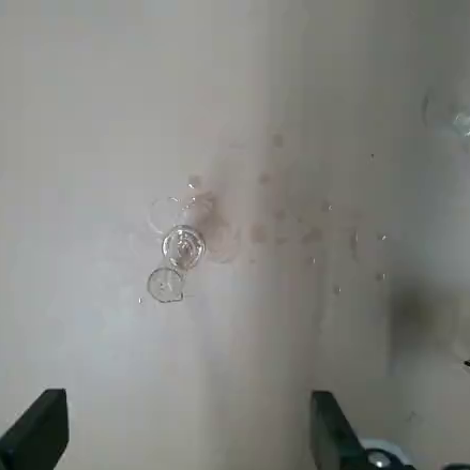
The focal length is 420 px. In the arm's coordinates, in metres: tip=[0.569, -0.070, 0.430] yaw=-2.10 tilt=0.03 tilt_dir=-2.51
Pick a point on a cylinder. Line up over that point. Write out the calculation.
Cylinder: pixel (177, 246)
Where the gripper would land: (203, 255)
Error right in the picture ~ -0.037 m
Error up in the picture ~ 0.013 m
Picture right, in the arm's axes = (cos(yaw), sin(yaw)) = (cos(-2.10), sin(-2.10)) = (-0.505, -0.863)
Picture up, in the arm's axes = (-sin(yaw), cos(yaw)) = (0.863, -0.505)
Move = error right * picture right + error up * picture up = -0.037 * (-0.505, -0.863) + 0.013 * (0.863, -0.505) = (0.030, 0.025) m
New position = tip + move = (0.569, -0.070) + (0.030, 0.025) = (0.599, -0.045) m
Distance to move = sqrt(0.030**2 + 0.025**2) = 0.039 m
Already lined up (within 0.02 m)? 0.039 >= 0.02, so no
